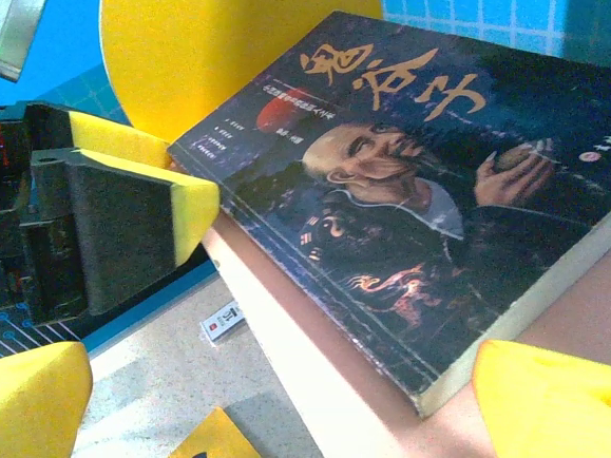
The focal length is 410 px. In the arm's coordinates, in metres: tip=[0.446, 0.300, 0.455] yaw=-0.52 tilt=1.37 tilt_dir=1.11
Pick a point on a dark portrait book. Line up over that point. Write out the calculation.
Dark portrait book: pixel (417, 172)
Going straight down, the gripper lands at: (322, 433)
Gap right in the picture ≈ 0.049 m
Gap up in the picture ≈ 0.077 m
Picture right, in the arm's axes = (cos(yaw), sin(yaw)) = (cos(-0.52), sin(-0.52)) = (0.868, -0.497)
Picture up, in the arm's axes = (-sin(yaw), cos(yaw)) = (0.497, 0.868)
Move = gap right * picture right + gap up * picture up = 0.049 * (0.868, -0.497) + 0.077 * (0.497, 0.868) = (0.081, 0.042) m
Goal = tip + move = (0.446, 0.300) + (0.081, 0.042) = (0.527, 0.342) m
Length of the move = sqrt(0.081^2 + 0.042^2) = 0.091 m
Lined up to begin with (within 0.02 m)? 0.091 >= 0.02, so no
